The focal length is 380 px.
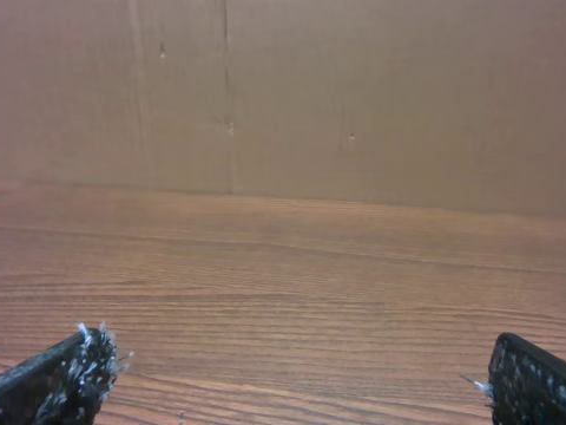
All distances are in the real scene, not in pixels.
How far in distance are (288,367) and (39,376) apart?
27.3 centimetres

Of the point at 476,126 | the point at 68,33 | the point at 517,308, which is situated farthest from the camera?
the point at 68,33

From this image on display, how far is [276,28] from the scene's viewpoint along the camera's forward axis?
21.20 inches

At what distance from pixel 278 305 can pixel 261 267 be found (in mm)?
71

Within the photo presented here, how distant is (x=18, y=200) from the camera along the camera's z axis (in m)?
0.628

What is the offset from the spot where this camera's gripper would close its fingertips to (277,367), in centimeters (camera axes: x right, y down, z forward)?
(-0.9, 9.6, 22.7)

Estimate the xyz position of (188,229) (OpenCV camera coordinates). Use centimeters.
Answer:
(-13.1, 2.4, 54.2)

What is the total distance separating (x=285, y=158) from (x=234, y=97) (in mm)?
123

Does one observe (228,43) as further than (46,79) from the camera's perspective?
No

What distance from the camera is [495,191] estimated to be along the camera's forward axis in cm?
58.4

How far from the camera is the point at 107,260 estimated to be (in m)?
0.471

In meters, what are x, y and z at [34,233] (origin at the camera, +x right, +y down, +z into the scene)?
(-0.333, 0.028, 0.532)

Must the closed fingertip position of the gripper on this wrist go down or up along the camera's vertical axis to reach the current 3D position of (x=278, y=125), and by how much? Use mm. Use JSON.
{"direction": "up", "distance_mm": 169}

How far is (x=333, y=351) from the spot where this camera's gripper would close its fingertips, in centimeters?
26.1

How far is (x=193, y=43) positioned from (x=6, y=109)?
349 mm

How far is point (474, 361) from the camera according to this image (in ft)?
1.060

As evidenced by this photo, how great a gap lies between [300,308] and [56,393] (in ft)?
1.070

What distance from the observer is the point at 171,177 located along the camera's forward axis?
2.174ft

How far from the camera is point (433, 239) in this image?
51.6 cm

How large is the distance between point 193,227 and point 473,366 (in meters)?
0.386

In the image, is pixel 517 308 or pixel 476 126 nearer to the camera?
pixel 517 308

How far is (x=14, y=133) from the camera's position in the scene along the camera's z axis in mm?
674

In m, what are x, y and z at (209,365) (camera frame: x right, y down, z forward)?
(-0.061, 0.128, 0.325)

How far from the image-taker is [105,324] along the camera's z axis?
37.1 cm

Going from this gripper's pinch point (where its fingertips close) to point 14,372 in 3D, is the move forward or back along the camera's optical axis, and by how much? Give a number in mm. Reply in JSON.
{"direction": "back", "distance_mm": 22}

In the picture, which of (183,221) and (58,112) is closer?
(183,221)

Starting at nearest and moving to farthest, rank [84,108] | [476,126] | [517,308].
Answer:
[517,308]
[476,126]
[84,108]
